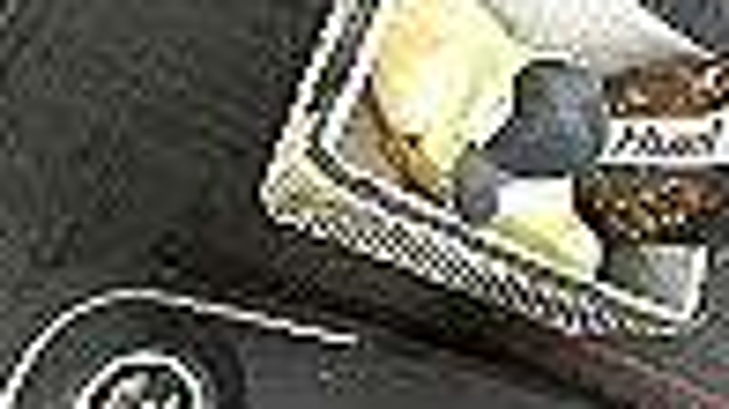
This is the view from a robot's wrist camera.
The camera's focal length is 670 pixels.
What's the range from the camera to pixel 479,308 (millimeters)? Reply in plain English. The range from the camera to pixel 479,308 is 702 millimeters.
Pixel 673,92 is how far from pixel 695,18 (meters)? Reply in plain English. The straight-line distance between pixel 695,18 and pixel 673,92 is 0.339 meters.
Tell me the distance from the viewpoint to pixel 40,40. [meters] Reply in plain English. From the lens, pixel 40,40 is about 0.603 meters away.
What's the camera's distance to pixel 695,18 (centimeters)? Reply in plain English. The range from the camera to pixel 695,18 is 87.2 centimeters.
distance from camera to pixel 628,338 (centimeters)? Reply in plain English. The camera is separated from pixel 628,338 by 76.2 centimeters.
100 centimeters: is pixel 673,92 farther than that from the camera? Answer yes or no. No.
